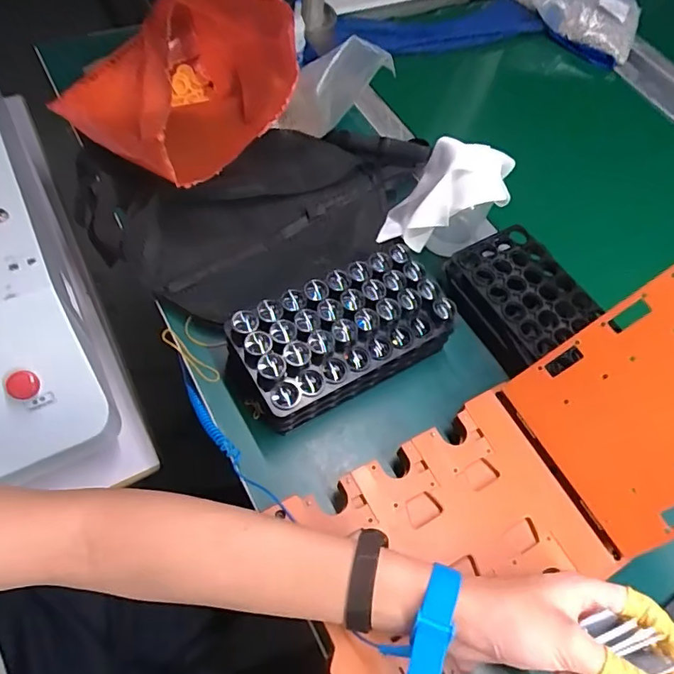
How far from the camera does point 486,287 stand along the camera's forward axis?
1.668 feet

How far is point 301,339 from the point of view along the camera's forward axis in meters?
0.425

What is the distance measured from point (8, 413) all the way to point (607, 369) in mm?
576

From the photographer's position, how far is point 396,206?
56.4 cm

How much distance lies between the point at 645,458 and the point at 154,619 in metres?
0.543

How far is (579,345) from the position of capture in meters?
0.412

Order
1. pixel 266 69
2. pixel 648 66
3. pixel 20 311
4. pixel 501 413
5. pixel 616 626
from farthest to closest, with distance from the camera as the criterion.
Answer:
1. pixel 648 66
2. pixel 266 69
3. pixel 20 311
4. pixel 501 413
5. pixel 616 626

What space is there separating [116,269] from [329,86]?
29.68 inches

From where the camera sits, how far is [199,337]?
486mm

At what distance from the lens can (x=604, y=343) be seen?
40.2cm

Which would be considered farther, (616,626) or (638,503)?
(638,503)

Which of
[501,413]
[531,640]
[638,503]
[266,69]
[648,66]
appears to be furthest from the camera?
[648,66]

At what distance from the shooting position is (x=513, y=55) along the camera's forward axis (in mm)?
854

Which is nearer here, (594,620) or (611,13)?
(594,620)

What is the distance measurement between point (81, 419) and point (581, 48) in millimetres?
916

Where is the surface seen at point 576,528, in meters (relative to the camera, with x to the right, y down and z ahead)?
(0.194, 0.155, 0.406)

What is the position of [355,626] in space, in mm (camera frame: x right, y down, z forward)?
(12, 187, 324)

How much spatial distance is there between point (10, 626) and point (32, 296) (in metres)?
0.327

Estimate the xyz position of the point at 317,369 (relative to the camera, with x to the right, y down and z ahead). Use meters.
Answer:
(-0.017, 0.027, 0.426)

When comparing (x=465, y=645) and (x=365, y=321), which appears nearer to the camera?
(x=465, y=645)

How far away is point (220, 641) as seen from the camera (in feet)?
2.104

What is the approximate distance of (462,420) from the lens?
1.450 feet

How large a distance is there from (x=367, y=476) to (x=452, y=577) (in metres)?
0.108
